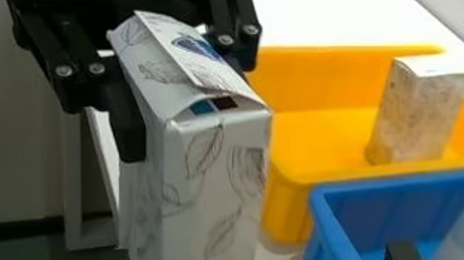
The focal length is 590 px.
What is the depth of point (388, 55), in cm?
54.3
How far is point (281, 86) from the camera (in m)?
0.526
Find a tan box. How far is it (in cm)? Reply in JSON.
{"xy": [423, 109], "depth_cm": 45.8}
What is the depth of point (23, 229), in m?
1.293
